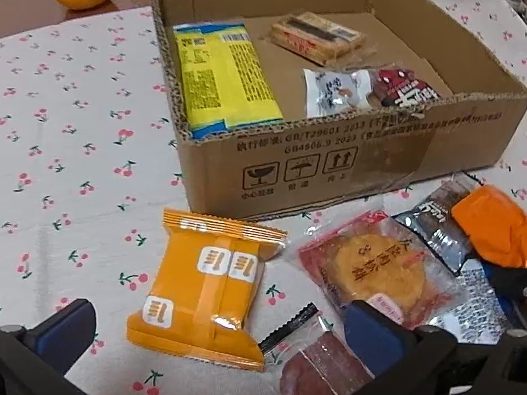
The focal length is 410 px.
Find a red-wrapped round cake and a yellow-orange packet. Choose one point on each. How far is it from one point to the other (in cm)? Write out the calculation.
Red-wrapped round cake: pixel (378, 267), depth ≈ 20.9 cm
Yellow-orange packet: pixel (208, 288), depth ≈ 19.9 cm
Gap across the image ≈ 9.2 cm
Depth gap = 20.9 - 19.9 = 1.0 cm
Total distance = √(gap across the image² + depth gap²) = √(9.2² + 1.0²) = 9.3 cm
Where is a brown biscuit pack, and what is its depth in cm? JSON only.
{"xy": [315, 35], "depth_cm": 33.1}
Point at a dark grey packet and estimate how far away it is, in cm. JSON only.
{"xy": [438, 223], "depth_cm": 23.7}
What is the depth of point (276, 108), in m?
0.274
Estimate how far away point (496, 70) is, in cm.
25.2
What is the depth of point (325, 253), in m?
0.223
